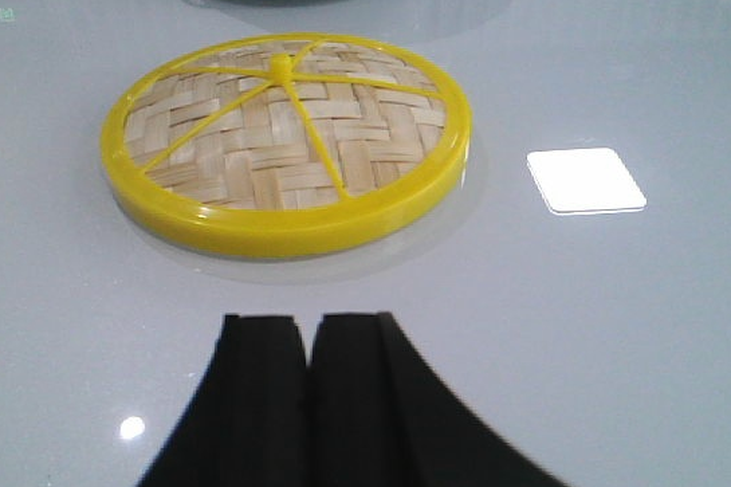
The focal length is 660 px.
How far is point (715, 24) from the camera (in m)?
0.510
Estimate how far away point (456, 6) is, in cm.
56.0
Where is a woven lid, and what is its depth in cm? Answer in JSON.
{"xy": [293, 144], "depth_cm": 35.4}
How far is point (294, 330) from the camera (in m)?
0.103
